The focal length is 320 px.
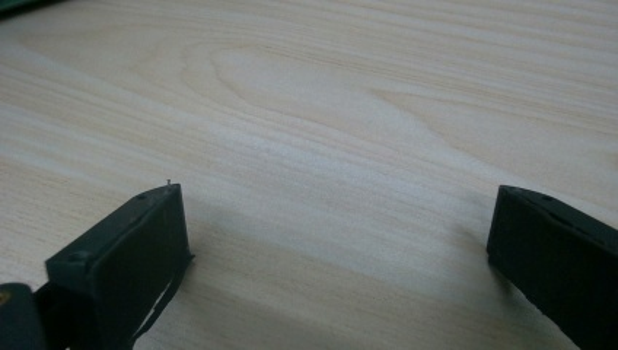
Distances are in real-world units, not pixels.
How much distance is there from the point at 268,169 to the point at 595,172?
113mm

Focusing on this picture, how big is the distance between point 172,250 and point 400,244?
2.56 inches

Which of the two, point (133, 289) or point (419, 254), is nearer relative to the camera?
point (133, 289)

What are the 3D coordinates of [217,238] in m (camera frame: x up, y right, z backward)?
(-0.020, -0.028, -0.100)

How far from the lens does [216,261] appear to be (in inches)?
3.80

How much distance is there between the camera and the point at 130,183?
4.29 inches

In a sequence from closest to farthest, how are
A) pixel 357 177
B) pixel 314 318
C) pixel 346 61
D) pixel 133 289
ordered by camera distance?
1. pixel 133 289
2. pixel 314 318
3. pixel 357 177
4. pixel 346 61

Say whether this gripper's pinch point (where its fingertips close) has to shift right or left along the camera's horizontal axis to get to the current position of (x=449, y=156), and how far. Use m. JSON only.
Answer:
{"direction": "right", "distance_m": 0.041}

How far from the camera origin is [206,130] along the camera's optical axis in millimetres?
119

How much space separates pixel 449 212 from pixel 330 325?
52 millimetres

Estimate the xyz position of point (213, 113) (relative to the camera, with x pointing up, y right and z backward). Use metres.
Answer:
(0.024, -0.037, -0.122)

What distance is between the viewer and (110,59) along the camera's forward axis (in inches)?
5.38

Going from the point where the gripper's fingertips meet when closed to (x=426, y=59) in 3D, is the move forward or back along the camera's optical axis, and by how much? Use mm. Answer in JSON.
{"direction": "forward", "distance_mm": 22}

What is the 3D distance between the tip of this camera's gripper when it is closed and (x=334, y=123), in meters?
0.03

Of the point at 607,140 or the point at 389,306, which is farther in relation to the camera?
the point at 607,140

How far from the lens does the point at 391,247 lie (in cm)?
9.8

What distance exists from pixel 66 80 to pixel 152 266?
0.11 meters

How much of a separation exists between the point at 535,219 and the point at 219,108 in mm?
107

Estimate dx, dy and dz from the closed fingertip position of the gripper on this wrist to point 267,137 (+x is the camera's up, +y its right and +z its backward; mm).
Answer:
(20, -24, -5)

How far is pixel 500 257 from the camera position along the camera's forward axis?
8.7cm

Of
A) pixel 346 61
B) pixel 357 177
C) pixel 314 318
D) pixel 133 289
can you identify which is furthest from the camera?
pixel 346 61

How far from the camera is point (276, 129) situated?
0.12m

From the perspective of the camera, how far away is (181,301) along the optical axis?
9.1cm

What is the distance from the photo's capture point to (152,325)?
8.8 cm

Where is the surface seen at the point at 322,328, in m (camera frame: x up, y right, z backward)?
(-0.043, 0.004, -0.088)

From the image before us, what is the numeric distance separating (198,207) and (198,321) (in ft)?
0.11

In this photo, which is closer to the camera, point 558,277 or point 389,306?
point 558,277
